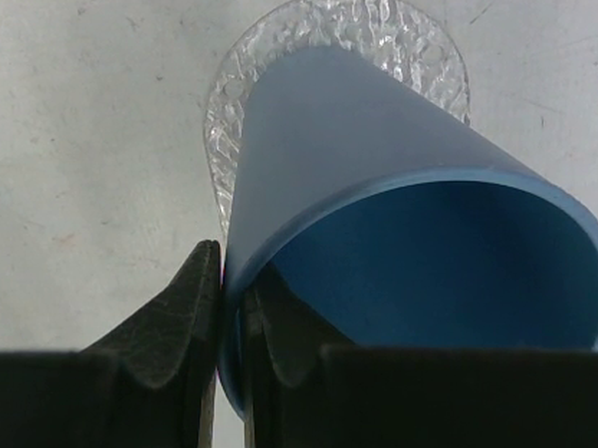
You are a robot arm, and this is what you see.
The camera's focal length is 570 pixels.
Input: Compute the depth of the point at (421, 339) in camera coordinates.
1) 9.6 centimetres 2) 17.4 centimetres
Output: 2
Input: Say how far the point at (114, 319) is from the point at (371, 162).
1) 45.3 centimetres 2) 90.6 centimetres 3) 22.7 centimetres
Output: 3
Input: Along the viewing direction, how far away is the point at (107, 36)?
1) 21.4 centimetres 2) 13.8 centimetres
Output: 1
Input: Please identify which of the point at (371, 162) and the point at (180, 356) is nearest the camera.
1) the point at (180, 356) 2) the point at (371, 162)
Output: 1
Input: Tell me: the point at (473, 84) or the point at (114, 319), which is nearer the camera?
1) the point at (114, 319) 2) the point at (473, 84)
Output: 2
